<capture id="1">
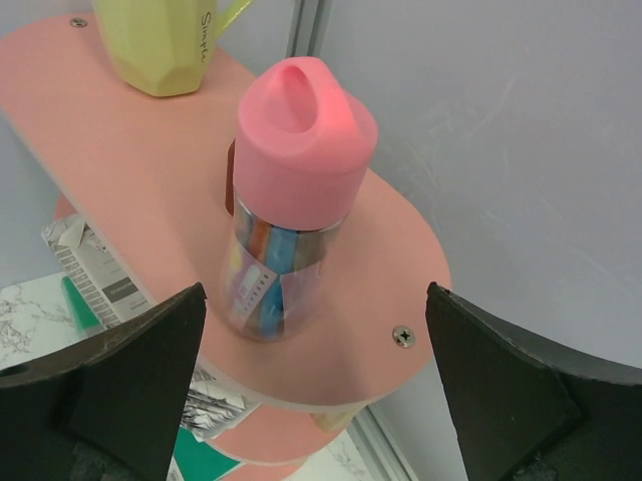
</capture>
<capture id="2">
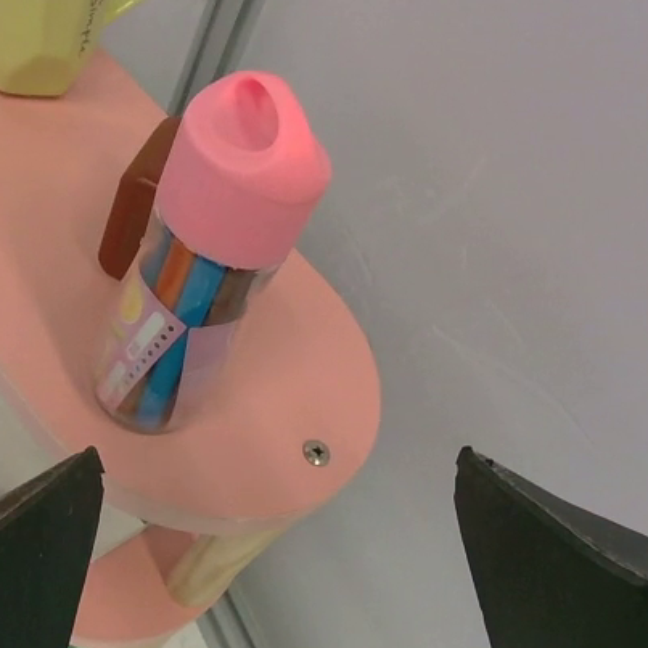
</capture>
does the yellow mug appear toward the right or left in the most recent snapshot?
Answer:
Left.
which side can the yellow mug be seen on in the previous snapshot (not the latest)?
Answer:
Left.
